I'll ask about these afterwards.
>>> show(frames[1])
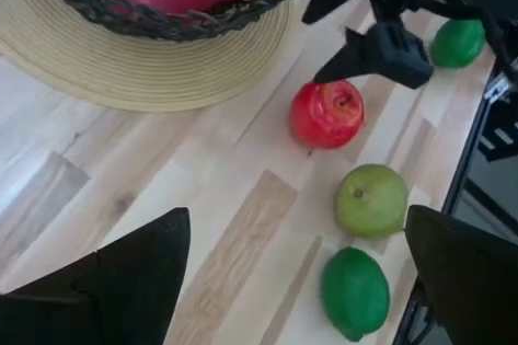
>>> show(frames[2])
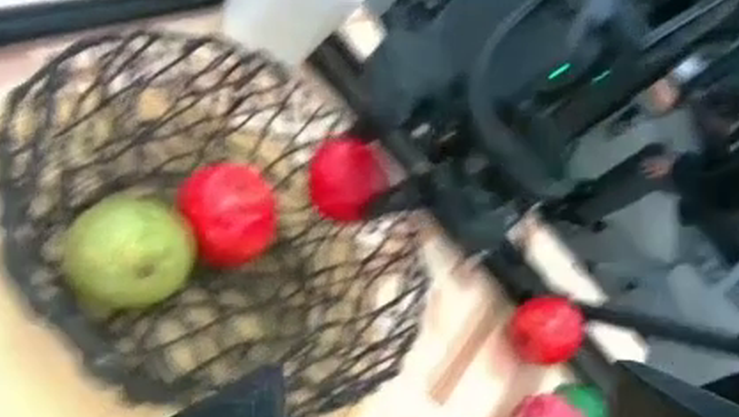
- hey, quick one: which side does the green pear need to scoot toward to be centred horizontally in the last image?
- Right
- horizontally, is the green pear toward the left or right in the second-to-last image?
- Right
